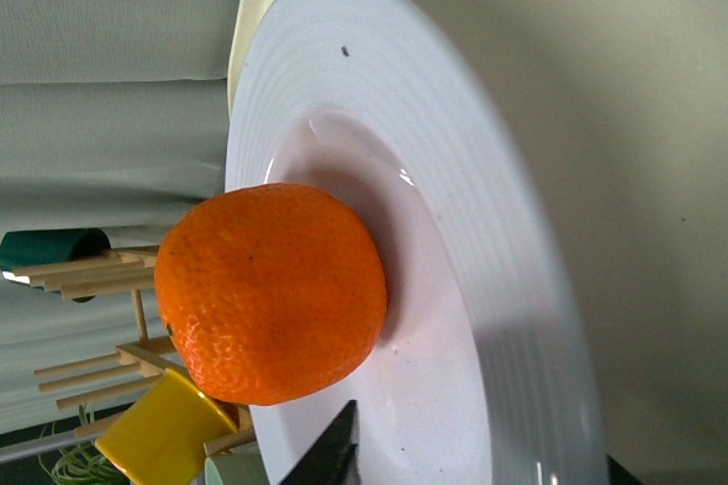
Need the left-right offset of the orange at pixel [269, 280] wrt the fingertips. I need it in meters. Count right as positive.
-0.04

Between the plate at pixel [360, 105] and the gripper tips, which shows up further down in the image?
the gripper tips

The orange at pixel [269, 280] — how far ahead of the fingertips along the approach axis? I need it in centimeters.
4

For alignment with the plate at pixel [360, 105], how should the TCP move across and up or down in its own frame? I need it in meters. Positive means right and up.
-0.02, 0.05

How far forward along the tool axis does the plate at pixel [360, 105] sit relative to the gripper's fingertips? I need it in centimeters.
4

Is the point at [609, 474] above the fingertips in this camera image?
no

